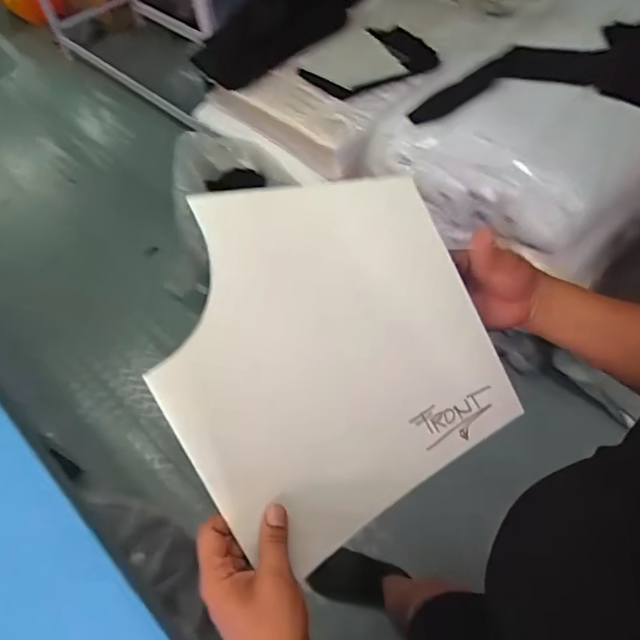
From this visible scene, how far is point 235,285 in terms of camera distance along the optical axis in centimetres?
43.2

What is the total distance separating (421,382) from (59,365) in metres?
1.519

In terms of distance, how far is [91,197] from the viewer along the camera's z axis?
6.291 ft

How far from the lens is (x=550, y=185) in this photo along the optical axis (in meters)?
1.093

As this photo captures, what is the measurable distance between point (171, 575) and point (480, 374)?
98.0 centimetres

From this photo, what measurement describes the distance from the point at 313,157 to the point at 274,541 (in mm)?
1286

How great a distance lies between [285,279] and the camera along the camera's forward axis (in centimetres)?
45.5

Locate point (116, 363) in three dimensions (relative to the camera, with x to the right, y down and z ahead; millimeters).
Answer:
(-691, 149, 1716)

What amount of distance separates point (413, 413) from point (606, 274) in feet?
3.892

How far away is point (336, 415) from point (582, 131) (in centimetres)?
92.8

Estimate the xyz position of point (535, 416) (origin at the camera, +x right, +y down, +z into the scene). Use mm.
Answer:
(651, 290, 1526)

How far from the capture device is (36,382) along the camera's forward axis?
1601 mm

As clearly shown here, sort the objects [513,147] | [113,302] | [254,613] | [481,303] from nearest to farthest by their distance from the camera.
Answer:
[254,613], [481,303], [513,147], [113,302]

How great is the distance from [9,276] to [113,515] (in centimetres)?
98.6

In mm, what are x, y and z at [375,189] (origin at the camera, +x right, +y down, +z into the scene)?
(51, -120, 463)

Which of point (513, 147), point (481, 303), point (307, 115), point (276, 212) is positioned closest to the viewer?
point (276, 212)

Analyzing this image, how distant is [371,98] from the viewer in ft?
4.797

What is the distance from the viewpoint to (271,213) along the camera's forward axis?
1.447 ft

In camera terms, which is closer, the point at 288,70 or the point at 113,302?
the point at 288,70

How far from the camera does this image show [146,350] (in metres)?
1.760

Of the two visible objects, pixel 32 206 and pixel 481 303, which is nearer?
pixel 481 303

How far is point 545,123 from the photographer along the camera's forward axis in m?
1.074

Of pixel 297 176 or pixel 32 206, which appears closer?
pixel 297 176
